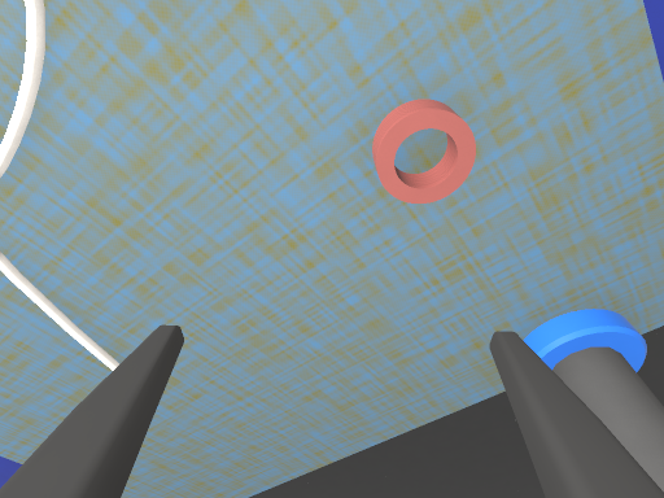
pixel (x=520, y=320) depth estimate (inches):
11.4
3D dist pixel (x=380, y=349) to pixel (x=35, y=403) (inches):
12.0
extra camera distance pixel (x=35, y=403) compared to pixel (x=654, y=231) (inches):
3.5
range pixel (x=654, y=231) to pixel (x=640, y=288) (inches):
2.0
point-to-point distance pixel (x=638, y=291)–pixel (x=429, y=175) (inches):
7.5
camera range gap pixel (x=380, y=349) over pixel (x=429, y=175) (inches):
3.6
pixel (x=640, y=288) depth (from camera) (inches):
10.8
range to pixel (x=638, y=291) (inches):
10.8
